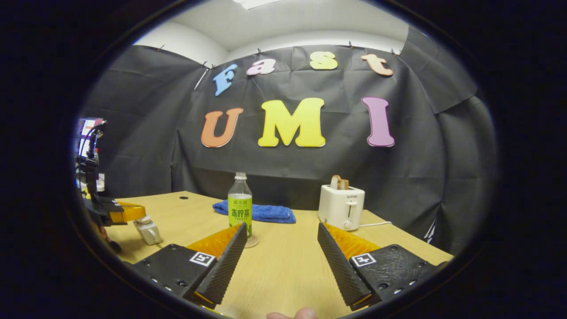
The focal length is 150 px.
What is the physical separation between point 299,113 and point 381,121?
0.46m

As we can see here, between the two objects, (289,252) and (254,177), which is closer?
(289,252)

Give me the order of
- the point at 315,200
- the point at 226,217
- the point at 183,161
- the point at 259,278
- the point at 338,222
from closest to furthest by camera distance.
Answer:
the point at 259,278
the point at 338,222
the point at 226,217
the point at 315,200
the point at 183,161

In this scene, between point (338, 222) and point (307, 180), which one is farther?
point (307, 180)

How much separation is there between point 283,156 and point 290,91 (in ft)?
1.52

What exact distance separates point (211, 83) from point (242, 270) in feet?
4.75

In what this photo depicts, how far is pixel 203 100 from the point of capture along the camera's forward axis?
3.119 feet

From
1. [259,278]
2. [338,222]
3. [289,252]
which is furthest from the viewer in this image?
[338,222]

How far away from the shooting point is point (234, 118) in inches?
33.36

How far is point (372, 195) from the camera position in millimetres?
640

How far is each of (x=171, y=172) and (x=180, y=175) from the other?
8.5 cm

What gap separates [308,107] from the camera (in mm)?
731

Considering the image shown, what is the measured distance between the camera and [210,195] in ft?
2.85

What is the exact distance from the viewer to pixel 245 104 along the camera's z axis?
0.84 metres

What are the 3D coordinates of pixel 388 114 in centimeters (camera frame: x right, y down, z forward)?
(58.9, -36.6, 59.1)

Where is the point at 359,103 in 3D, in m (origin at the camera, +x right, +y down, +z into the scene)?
(0.429, -0.444, 0.646)

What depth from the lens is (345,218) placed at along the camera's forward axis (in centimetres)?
41.6

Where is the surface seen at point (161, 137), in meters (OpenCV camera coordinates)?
(-0.896, -0.302, 0.767)

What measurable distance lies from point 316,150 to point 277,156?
0.21 metres

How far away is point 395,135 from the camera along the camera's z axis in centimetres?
58.6

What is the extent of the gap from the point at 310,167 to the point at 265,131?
1.125ft

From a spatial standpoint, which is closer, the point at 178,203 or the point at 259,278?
the point at 259,278

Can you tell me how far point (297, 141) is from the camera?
74.4 centimetres
